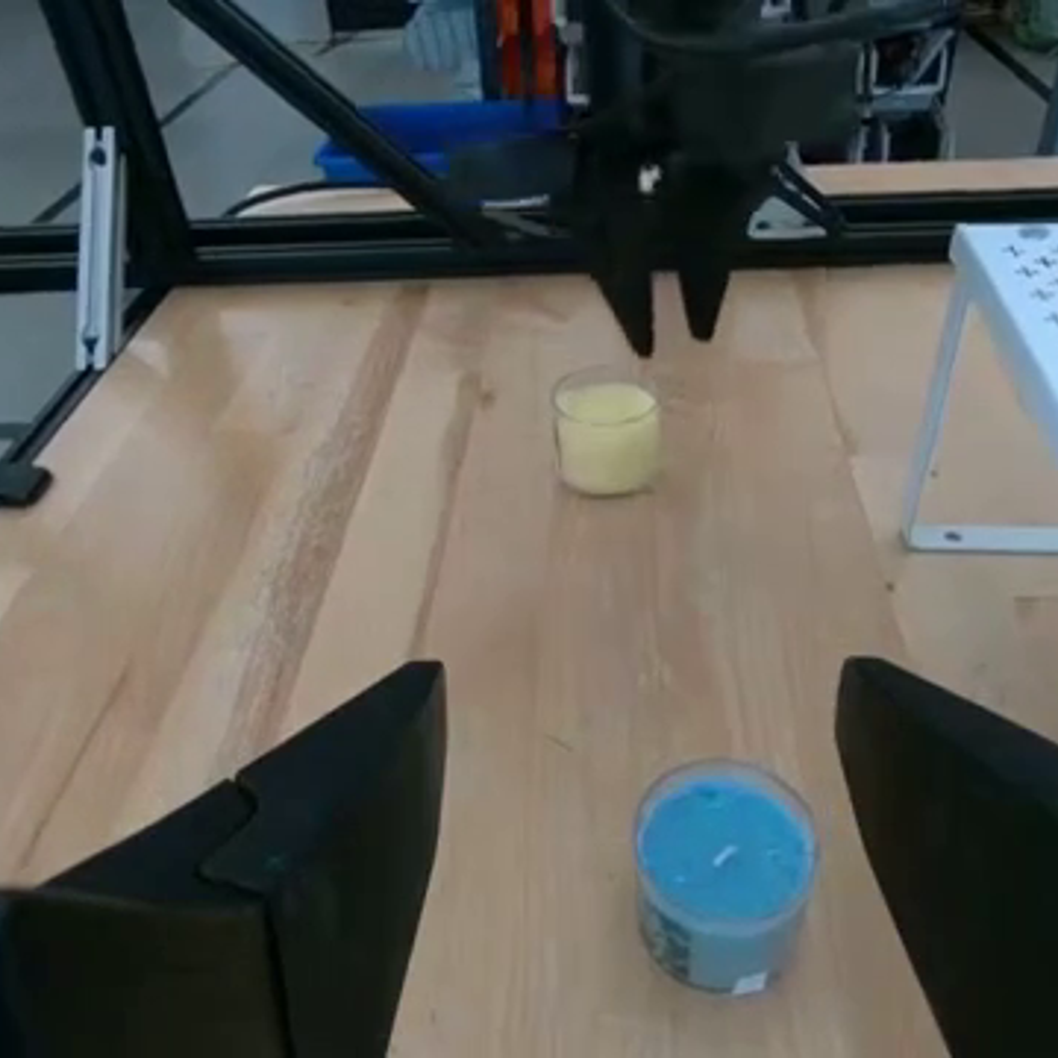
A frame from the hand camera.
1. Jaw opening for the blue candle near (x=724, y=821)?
4.6 centimetres.
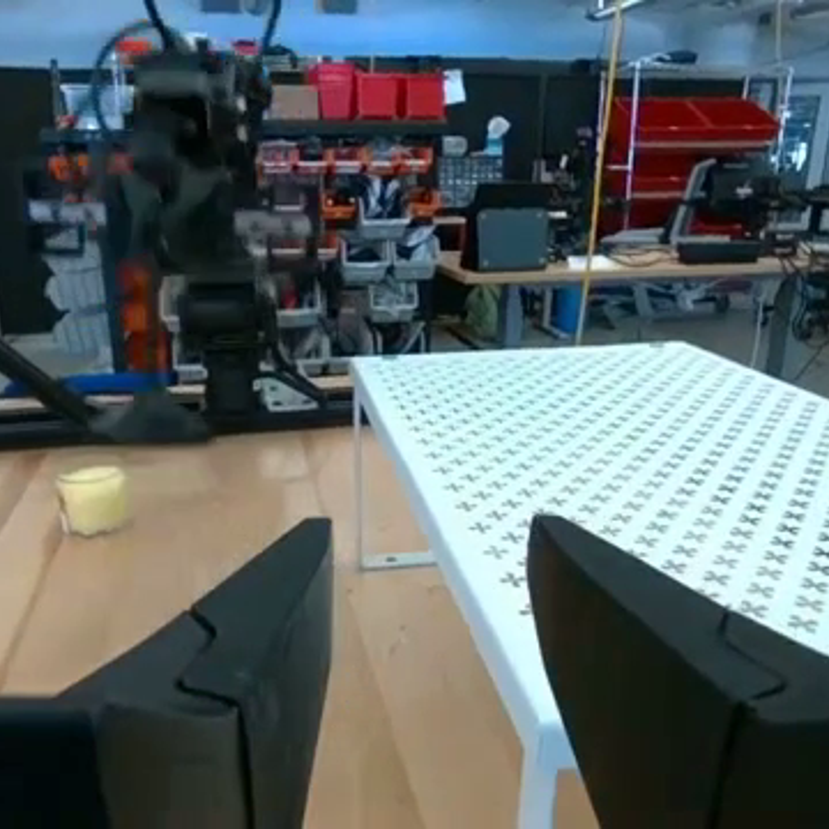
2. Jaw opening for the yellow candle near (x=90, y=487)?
4.4 centimetres.
